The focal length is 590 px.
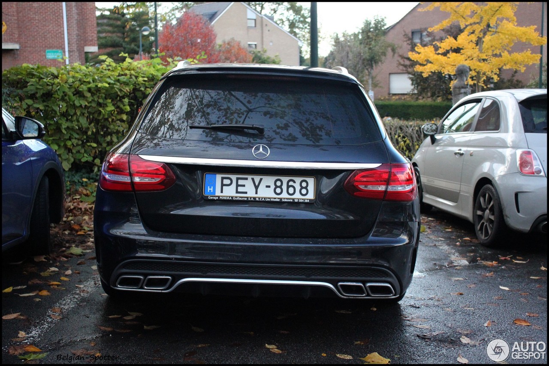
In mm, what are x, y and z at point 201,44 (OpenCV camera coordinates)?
(-5408, -10305, 43531)

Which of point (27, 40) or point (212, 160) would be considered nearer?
point (212, 160)

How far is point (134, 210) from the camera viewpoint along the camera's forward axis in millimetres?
3285

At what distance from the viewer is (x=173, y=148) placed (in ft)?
10.6

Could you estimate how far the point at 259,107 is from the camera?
11.1 ft

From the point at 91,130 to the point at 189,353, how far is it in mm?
6368

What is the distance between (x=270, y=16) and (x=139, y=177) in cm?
7980

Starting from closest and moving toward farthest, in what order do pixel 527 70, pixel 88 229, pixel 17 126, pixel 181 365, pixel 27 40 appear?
pixel 181 365
pixel 17 126
pixel 88 229
pixel 27 40
pixel 527 70

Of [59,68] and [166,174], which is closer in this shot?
[166,174]

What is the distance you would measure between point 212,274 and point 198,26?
42321mm

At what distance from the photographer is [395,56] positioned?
55031 mm

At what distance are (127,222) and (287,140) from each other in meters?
1.01

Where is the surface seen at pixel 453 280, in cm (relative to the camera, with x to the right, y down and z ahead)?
(154, 83, 501)

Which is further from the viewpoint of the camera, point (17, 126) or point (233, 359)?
point (17, 126)

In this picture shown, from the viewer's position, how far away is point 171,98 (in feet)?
11.4

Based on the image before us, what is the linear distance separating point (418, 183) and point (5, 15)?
88.2 feet

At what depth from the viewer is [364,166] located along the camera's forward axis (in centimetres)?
327

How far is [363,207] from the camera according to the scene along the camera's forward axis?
3277mm

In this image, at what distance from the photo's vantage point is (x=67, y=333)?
357 cm

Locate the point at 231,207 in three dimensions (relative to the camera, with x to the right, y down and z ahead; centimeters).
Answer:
(-23, 14, 320)

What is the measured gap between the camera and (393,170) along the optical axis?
334 centimetres

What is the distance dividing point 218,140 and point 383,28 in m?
54.8

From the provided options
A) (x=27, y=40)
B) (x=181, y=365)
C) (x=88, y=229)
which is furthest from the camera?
(x=27, y=40)
